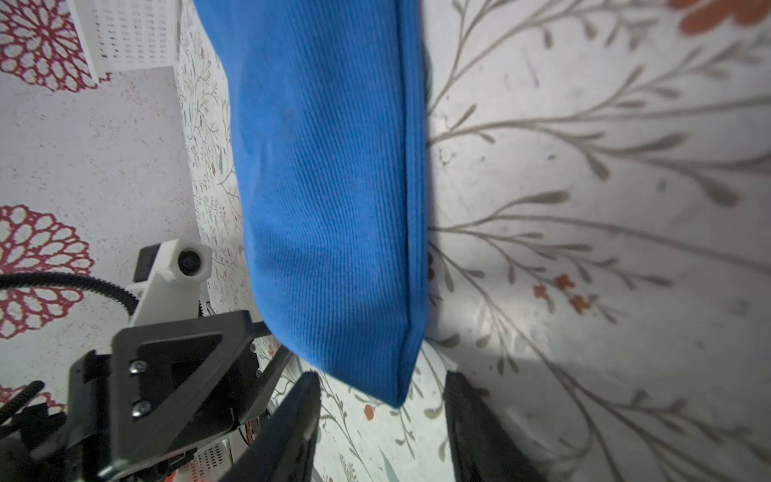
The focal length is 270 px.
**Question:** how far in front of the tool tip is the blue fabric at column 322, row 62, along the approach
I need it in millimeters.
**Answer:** Approx. 41 millimeters

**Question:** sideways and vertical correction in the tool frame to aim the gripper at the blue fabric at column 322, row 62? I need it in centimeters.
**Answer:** Left: 1.8 centimeters, up: 9.5 centimeters

